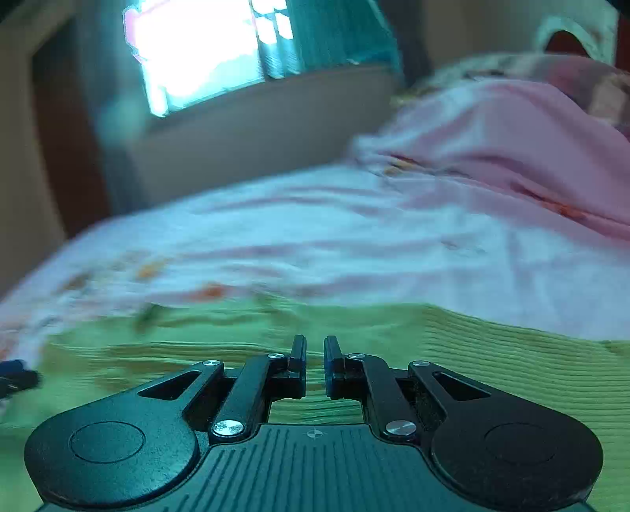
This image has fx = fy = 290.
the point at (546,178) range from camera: 28 cm
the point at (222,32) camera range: 131 cm
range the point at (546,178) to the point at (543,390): 31 cm
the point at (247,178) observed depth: 160 cm
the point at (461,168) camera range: 38 cm
